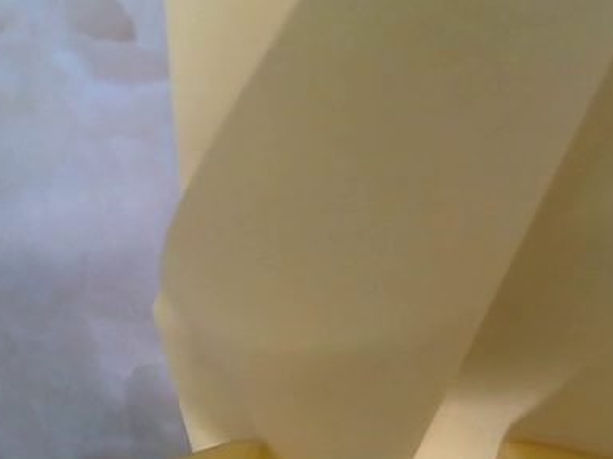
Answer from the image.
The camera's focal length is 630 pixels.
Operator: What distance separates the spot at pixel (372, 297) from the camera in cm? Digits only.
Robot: 8.9
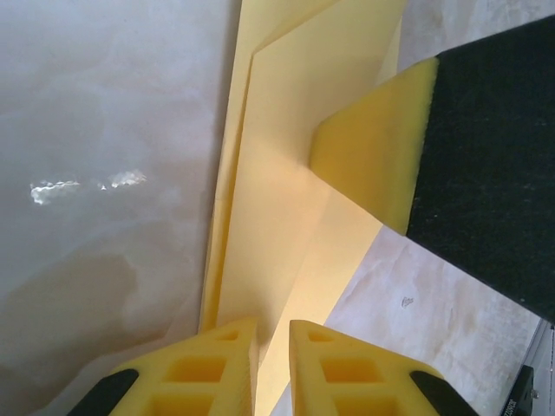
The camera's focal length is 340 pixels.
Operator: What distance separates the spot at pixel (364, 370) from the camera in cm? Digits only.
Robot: 7.1
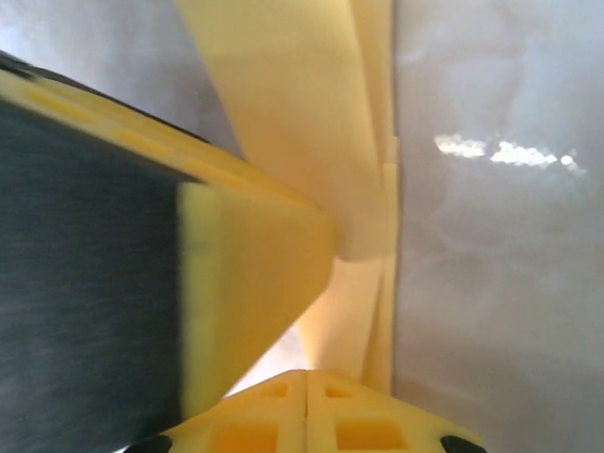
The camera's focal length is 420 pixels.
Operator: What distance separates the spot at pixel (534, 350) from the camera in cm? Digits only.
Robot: 7.1
